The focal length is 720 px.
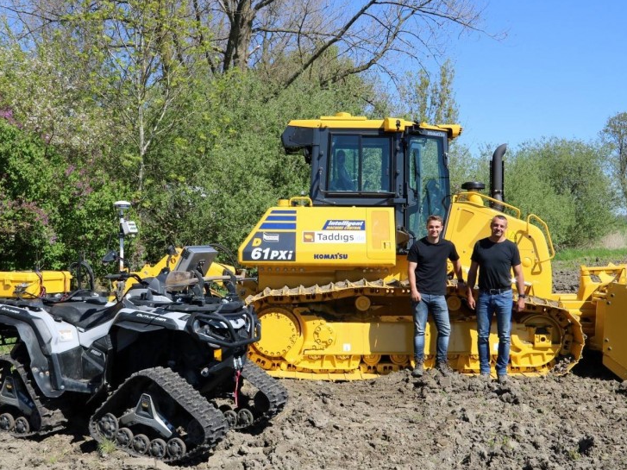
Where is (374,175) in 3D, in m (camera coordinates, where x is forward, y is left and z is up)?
(8.02, -0.68, 0.66)

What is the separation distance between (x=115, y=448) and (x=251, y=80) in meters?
13.2

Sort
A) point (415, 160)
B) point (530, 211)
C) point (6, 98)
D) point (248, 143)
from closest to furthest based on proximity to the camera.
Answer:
point (415, 160)
point (6, 98)
point (248, 143)
point (530, 211)

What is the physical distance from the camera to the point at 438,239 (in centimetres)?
752

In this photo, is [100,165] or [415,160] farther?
[100,165]

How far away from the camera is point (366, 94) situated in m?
21.2

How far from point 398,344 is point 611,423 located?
8.02ft

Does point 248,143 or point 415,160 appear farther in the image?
point 248,143

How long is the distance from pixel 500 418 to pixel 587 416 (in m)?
0.79

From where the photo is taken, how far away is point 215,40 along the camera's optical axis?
1974 centimetres

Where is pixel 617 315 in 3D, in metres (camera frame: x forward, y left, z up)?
(7.38, -3.11, -0.82)

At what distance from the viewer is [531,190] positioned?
25714 mm

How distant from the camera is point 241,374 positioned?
5554mm

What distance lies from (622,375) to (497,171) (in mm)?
2543

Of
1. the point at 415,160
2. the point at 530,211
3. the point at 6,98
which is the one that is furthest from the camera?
the point at 530,211

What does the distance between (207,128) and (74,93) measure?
8.58ft

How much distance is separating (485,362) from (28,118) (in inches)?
344

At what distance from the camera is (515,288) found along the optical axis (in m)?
7.78

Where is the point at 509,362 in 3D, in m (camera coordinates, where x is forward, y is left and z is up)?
(7.72, -2.09, -1.37)

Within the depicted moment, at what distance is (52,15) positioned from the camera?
18.5m

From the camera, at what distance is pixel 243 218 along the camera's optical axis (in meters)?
13.5

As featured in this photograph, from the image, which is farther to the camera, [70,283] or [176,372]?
[70,283]

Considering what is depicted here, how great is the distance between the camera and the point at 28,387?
5.50 metres
